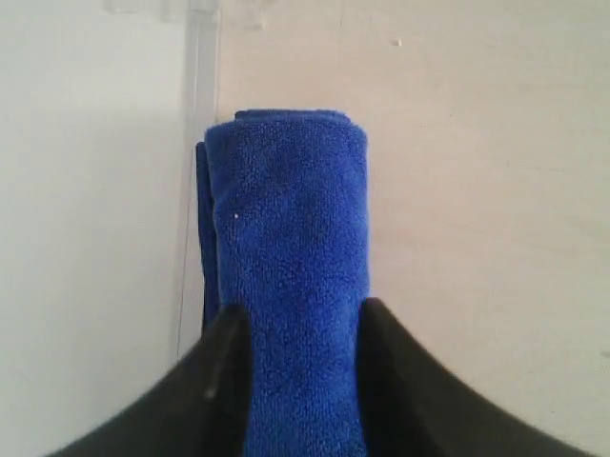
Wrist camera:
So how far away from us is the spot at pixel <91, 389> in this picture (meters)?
0.201 m.
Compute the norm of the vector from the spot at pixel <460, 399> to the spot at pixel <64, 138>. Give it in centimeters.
21.2 cm.
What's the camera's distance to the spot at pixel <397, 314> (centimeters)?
21.8 cm.
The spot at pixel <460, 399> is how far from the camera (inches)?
2.9 in.
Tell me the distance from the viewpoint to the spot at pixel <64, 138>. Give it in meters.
0.223 m.
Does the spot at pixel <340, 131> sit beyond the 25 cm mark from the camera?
No.
